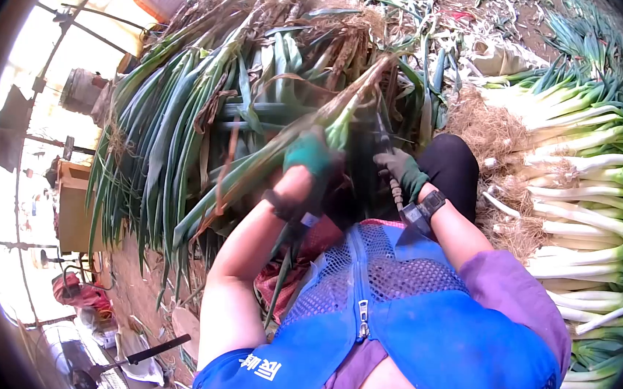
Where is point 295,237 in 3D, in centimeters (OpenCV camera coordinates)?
(-2.9, 7.6, 39.7)

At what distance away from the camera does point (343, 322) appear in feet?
0.675

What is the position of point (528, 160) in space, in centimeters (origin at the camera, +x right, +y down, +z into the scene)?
(50.7, -7.8, 34.1)

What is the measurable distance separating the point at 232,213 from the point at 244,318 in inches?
10.83

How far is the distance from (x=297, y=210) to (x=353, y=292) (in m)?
0.169

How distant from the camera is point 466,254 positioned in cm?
31.6

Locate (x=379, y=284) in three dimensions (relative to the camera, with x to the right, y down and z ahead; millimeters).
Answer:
(77, 105, 239)

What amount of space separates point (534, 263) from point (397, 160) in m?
0.406

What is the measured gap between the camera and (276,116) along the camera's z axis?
44.6 centimetres

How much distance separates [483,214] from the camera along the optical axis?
1.671 ft

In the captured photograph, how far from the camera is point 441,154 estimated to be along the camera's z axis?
440 millimetres

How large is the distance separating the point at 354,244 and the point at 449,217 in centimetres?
18.8

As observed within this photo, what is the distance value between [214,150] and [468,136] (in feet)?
2.323

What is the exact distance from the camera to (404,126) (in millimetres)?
821

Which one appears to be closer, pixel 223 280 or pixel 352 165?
pixel 223 280

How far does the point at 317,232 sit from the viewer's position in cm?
46.9

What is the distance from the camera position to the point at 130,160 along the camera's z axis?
0.428 m

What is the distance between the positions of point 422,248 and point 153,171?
1.741 ft

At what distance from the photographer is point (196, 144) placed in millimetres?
423
